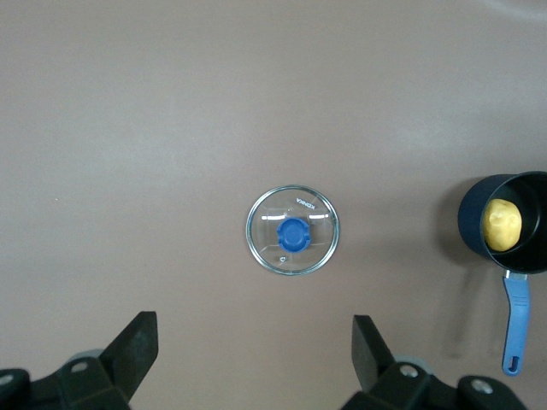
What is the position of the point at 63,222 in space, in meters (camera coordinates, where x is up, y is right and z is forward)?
(-0.026, -0.406, 0.628)

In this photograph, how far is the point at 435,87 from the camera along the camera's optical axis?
0.593 metres

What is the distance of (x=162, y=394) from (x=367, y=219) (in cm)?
53.8

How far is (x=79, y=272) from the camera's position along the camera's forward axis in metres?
0.639

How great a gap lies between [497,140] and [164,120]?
0.611 meters

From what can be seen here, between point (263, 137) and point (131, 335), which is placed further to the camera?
point (263, 137)

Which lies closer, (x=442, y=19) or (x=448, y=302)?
(x=442, y=19)

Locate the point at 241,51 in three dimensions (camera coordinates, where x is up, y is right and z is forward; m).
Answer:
(0.281, -0.062, 0.591)

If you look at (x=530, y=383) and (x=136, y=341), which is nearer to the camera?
(x=136, y=341)

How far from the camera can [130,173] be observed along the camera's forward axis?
61.6cm

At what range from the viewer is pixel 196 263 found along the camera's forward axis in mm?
634

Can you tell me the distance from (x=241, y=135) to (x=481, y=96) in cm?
44.1

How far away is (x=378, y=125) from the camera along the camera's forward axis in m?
0.602

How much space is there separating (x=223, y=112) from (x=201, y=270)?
300 mm

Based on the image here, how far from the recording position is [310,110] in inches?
23.64

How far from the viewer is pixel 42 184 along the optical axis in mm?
620

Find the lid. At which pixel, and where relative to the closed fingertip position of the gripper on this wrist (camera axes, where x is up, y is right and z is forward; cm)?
(292, 231), offset (2.4, 3.9, 40.7)

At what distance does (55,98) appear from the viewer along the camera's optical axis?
0.603m
